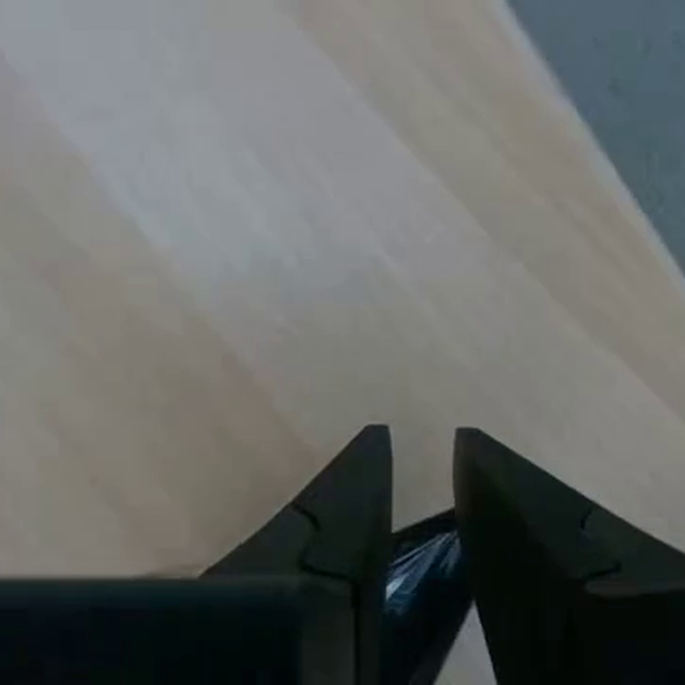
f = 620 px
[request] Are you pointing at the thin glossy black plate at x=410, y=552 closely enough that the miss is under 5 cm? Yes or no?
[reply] yes
